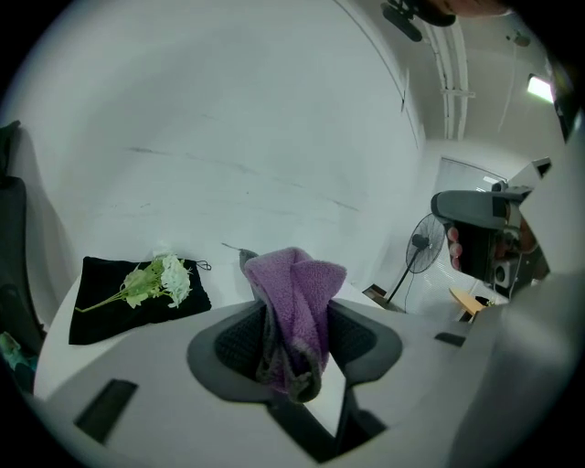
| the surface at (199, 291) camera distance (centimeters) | 24.4 |
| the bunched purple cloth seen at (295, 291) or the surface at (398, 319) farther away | bunched purple cloth seen at (295, 291) |
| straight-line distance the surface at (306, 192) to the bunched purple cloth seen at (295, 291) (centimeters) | 46.9 |
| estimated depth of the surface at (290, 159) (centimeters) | 42.2 |
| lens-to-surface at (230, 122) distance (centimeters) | 28.0 |
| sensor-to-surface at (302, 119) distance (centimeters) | 38.1 |
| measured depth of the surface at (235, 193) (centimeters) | 36.8 |
